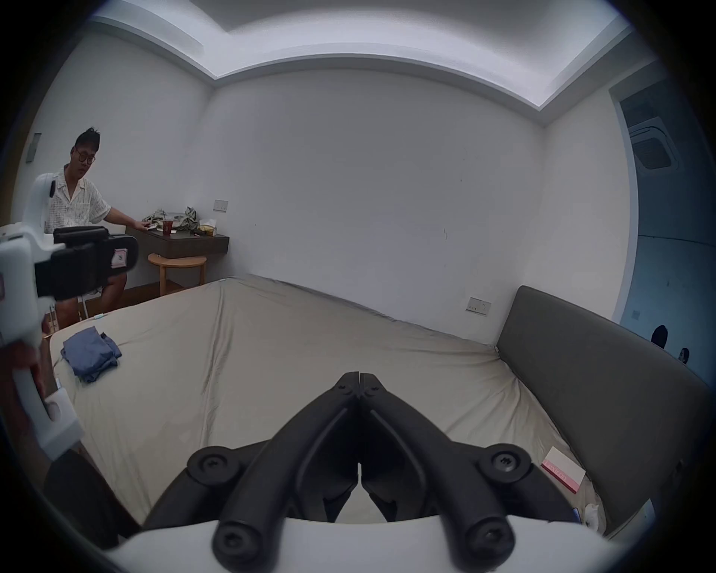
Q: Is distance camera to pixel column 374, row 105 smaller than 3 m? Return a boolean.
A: True
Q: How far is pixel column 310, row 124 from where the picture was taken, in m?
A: 1.265
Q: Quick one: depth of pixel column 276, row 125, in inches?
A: 51.2
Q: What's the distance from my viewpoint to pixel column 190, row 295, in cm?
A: 91.9
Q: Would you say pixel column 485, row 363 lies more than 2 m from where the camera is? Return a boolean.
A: False
